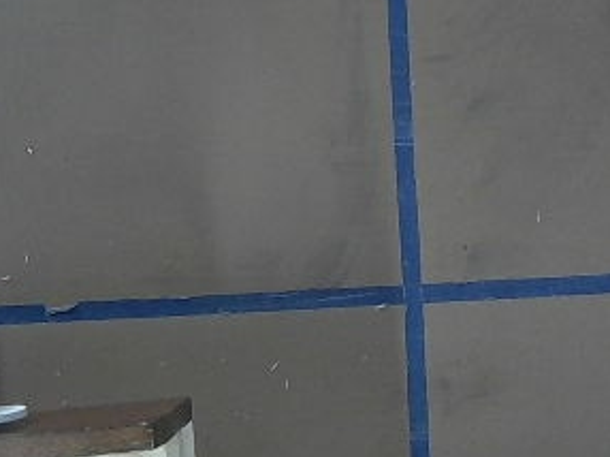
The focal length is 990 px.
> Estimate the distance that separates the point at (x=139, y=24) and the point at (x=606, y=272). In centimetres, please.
27.1
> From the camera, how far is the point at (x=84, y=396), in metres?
0.514
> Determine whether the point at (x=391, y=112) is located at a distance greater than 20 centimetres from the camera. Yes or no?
Yes
